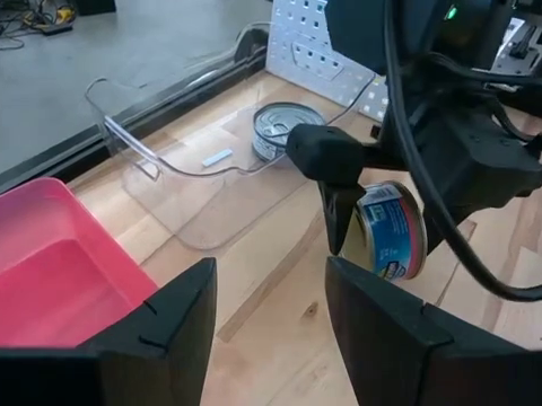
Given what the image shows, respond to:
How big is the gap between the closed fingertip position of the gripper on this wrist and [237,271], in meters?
0.220

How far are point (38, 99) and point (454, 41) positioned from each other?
2205 millimetres

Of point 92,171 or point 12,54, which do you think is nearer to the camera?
point 92,171

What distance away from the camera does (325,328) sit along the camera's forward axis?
29.8cm

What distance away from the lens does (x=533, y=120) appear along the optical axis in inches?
21.96

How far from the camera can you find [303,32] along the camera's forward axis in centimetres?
49.9

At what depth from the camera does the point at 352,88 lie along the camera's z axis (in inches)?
19.87

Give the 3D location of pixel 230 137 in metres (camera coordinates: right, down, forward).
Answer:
(-0.051, -0.082, 0.451)

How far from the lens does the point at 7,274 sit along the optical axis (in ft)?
0.952

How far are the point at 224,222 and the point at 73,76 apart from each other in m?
2.195

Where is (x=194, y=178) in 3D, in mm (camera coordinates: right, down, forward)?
(-84, -27, 397)

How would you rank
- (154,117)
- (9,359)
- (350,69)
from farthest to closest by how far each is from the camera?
(350,69) > (154,117) > (9,359)

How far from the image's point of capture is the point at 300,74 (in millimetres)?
538

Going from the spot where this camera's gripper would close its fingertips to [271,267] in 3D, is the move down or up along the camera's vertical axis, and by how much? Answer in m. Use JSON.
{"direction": "down", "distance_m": 0.039}

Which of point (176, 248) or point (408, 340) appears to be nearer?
point (408, 340)

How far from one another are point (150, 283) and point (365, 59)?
0.633 feet

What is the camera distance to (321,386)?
0.267 m

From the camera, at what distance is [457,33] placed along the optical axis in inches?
8.38

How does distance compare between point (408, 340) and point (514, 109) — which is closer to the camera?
point (408, 340)

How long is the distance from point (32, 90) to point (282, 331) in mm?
2241

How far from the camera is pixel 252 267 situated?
12.94 inches

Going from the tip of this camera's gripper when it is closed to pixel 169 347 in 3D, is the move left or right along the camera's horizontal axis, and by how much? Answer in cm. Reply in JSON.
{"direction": "left", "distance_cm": 1.7}

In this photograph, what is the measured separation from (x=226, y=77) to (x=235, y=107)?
0.058m

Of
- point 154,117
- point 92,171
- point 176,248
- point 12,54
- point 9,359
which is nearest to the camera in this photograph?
point 9,359

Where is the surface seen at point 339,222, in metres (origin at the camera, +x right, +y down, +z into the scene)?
(0.052, 0.015, 0.288)

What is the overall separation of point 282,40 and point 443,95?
1.107ft

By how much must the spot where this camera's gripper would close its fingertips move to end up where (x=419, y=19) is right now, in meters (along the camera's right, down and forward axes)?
(0.070, -0.109, 0.073)
